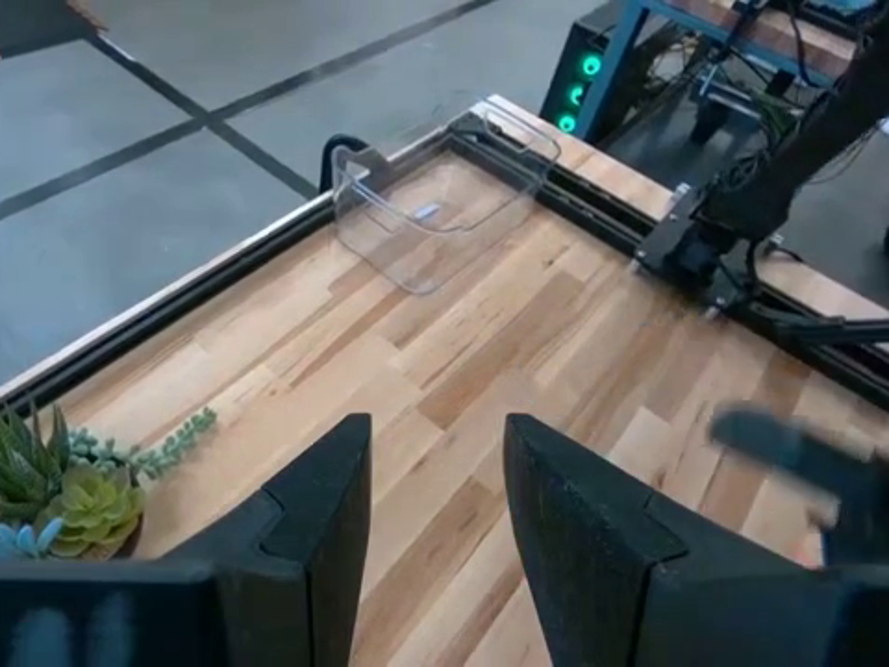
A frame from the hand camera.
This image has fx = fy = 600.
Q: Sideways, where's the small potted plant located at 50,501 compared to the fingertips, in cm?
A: 24.1 cm left
